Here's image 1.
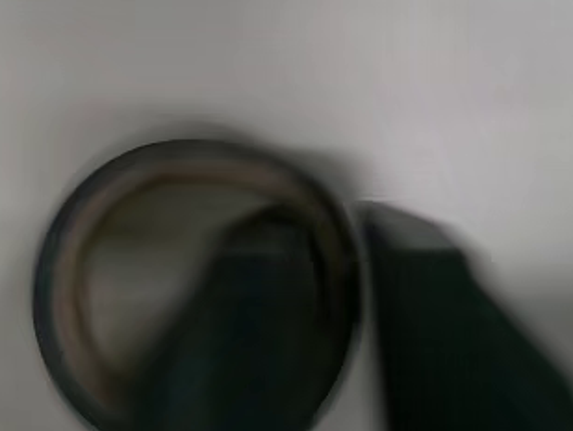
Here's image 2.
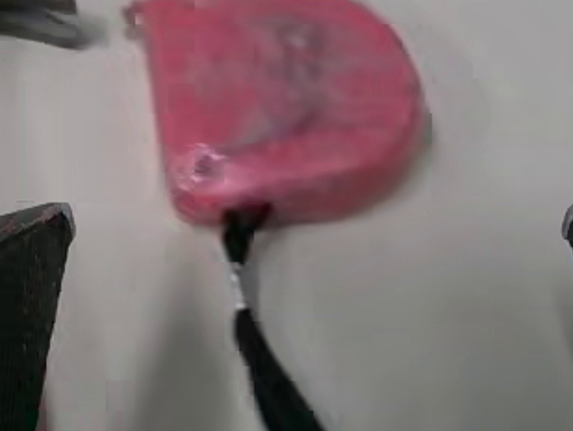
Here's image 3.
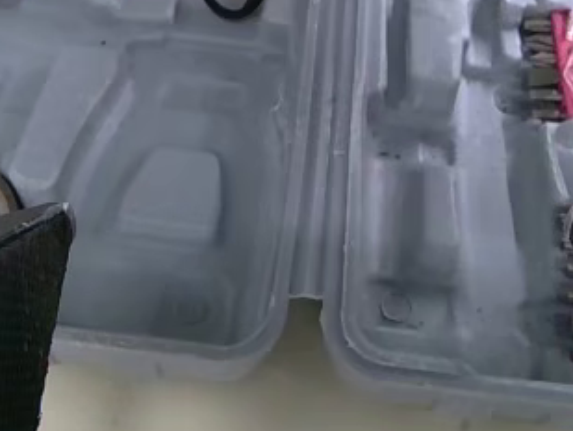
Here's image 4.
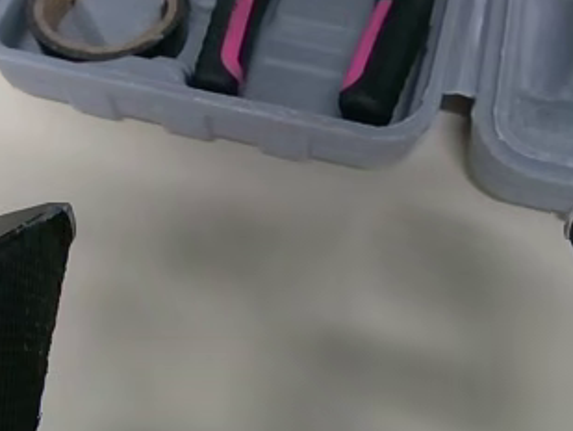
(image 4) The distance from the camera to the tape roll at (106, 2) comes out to 19.3cm.
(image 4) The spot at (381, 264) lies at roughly 17.1cm from the camera.
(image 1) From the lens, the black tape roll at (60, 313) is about 9.1cm away.
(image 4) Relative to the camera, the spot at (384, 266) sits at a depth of 17.1cm.
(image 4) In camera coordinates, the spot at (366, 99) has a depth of 17.1cm.
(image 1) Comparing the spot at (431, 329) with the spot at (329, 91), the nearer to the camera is the spot at (431, 329).
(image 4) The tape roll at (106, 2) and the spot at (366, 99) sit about 7.7cm from each other.
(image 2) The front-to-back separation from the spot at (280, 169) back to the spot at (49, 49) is 2.4cm.
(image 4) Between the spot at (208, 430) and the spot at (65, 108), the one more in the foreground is the spot at (208, 430).
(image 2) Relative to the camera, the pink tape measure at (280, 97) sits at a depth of 15.1cm.
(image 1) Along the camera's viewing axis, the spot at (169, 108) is 9.5cm out.
